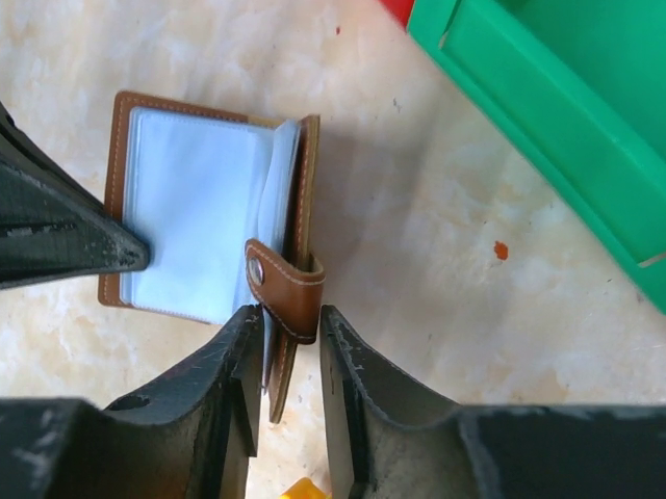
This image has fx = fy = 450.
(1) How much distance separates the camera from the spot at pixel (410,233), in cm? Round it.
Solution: 19 centimeters or so.
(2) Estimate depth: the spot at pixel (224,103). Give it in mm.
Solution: I'd estimate 234 millimeters.
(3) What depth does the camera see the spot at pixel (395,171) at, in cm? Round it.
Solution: Maybe 19 centimeters.
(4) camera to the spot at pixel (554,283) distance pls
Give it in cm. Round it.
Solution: Roughly 17 centimeters.
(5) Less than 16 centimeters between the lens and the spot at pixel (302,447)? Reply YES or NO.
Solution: NO
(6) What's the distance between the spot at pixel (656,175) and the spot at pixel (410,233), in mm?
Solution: Estimated: 89 millimeters.
